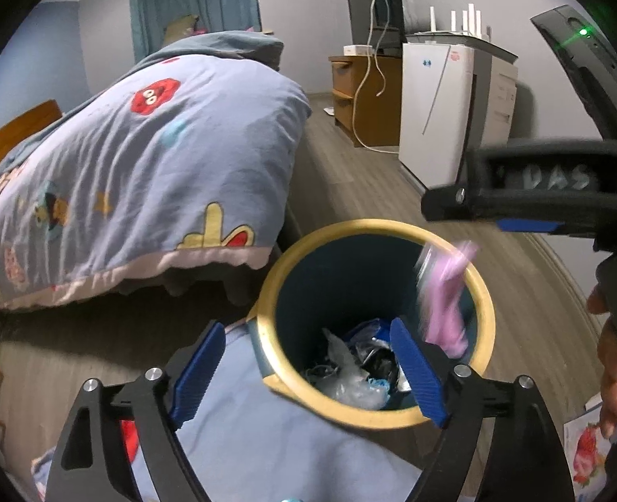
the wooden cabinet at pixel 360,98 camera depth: 39.8 inches
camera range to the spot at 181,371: 2.9 inches
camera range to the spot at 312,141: 52.0 inches
